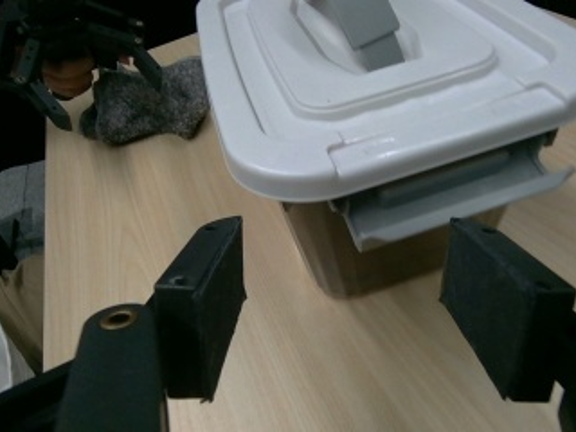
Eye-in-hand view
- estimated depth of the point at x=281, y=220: 31 cm
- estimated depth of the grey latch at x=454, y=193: 16 cm
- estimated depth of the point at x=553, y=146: 31 cm
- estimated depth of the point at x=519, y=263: 7 cm
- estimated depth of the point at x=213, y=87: 19 cm
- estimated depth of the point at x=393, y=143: 15 cm
